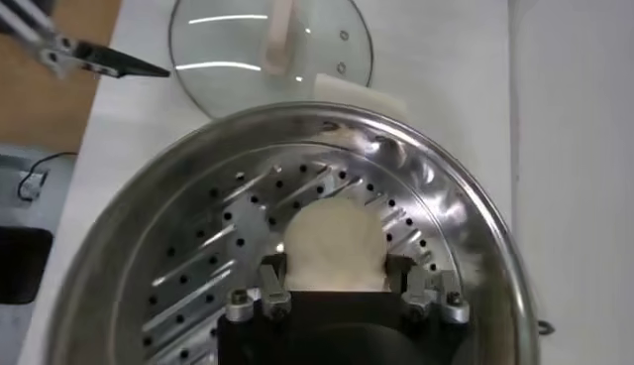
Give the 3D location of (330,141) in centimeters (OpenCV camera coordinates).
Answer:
(0.8, -3.4, 26.3)

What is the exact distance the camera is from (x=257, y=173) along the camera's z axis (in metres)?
0.267

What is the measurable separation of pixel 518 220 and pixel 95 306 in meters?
0.523

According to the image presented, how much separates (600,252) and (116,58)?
67.8 centimetres

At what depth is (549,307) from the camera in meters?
0.470

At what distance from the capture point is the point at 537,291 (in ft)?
1.545

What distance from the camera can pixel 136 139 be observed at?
1.290ft

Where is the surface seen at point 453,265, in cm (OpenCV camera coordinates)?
(11.0, 6.7, 26.8)

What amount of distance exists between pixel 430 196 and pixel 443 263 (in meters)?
0.060

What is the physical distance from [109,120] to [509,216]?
566 millimetres

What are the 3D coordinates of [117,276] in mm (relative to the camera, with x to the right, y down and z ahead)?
(-132, 60, 209)

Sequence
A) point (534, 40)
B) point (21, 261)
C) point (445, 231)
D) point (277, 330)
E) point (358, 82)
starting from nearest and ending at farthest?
point (277, 330), point (445, 231), point (358, 82), point (534, 40), point (21, 261)

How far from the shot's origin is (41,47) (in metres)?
0.204

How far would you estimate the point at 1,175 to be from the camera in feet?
2.696

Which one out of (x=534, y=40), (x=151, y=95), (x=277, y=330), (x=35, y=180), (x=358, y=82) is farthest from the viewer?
(x=35, y=180)

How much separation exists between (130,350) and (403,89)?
449 mm

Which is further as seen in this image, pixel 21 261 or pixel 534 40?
pixel 21 261

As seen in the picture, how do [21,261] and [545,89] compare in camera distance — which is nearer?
[545,89]

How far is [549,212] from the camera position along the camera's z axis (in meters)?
0.492

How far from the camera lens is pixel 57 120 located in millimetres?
969

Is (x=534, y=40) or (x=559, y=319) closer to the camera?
(x=559, y=319)

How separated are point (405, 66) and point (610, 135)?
1.120 ft

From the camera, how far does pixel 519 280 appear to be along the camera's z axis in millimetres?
223
